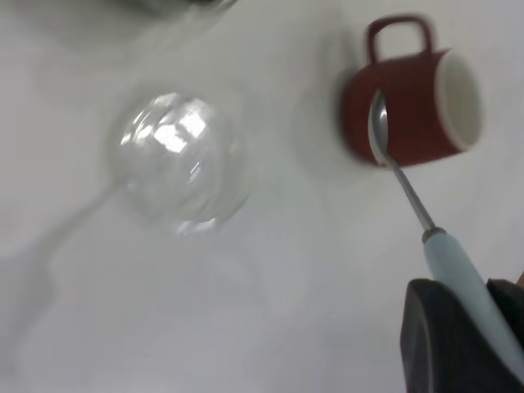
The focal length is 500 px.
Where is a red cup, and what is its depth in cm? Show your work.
Location: (428, 88)
Endpoints: (342, 90), (477, 90)
Size in pixels = 477 - 342 = 135 px
Real size ~ 10.6 cm
Depth = focal length * real size / size in pixels = 500 * 10.6 / 135 = 39.3 cm
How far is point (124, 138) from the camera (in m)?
0.281
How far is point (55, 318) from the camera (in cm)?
24.9
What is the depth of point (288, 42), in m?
0.384
